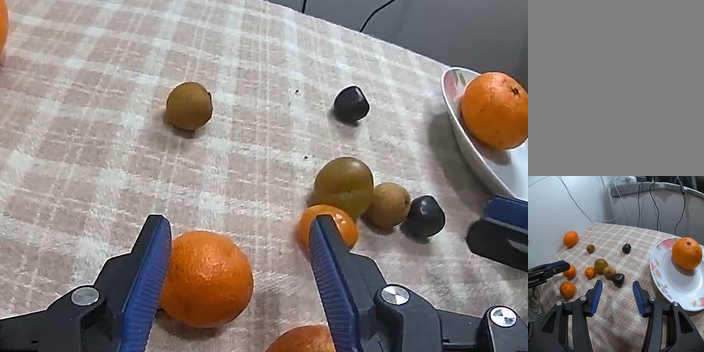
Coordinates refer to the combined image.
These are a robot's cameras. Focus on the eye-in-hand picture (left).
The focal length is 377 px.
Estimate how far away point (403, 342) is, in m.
0.06
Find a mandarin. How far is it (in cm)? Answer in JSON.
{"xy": [207, 286], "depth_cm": 11.6}
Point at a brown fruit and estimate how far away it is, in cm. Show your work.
Position in the image: (189, 104)
Edge pixels: (176, 129), (202, 85)
Size in pixels = √((202 - 176)² + (129 - 85)²) = 51 px
True size ≈ 2.7 cm
Distance = focal length · true size / size in pixels = 377 · 2.7 / 51 = 20.0 cm
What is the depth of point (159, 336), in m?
0.12
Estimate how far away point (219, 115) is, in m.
0.22
